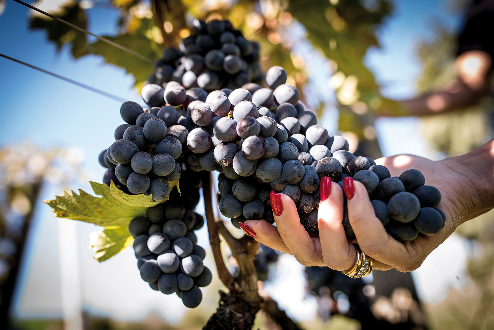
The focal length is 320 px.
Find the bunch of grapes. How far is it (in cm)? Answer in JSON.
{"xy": [302, 161], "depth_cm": 18.4}
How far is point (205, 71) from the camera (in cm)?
25.0
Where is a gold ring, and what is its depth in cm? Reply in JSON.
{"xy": [360, 265], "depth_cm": 17.5}
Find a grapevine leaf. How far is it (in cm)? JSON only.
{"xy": [95, 207], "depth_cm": 20.4}
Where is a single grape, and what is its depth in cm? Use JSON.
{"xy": [404, 207], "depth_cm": 15.2}
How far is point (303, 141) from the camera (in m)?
0.197
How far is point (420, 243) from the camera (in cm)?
16.9
